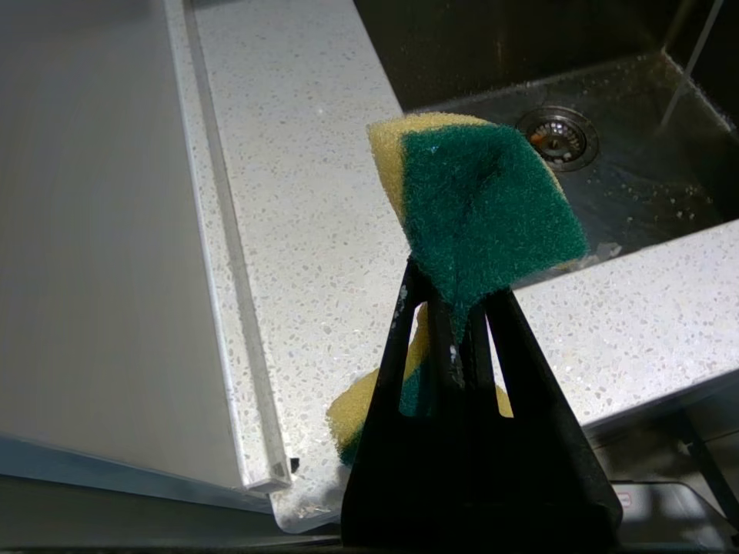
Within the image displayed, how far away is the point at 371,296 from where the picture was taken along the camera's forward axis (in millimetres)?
357

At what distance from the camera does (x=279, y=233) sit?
393 mm

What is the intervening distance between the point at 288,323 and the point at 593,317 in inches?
8.19

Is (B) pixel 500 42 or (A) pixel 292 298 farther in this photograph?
(B) pixel 500 42

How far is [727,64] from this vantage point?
650mm

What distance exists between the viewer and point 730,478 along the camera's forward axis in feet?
2.87

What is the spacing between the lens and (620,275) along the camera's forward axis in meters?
0.34

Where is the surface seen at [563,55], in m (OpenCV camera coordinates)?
(0.275, -0.316, 0.690)

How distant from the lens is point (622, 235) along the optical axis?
60.0 centimetres

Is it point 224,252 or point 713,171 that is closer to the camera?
point 224,252

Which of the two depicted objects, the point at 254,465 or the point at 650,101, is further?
the point at 650,101

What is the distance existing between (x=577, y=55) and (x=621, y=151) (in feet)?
0.52

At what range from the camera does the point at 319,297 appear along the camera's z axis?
362 millimetres

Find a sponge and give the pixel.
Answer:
(483, 201)

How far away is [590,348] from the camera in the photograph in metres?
0.31

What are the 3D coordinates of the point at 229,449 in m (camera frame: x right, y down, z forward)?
(-0.070, 0.087, 0.255)

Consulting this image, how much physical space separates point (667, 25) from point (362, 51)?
513mm

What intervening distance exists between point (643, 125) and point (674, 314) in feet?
1.55
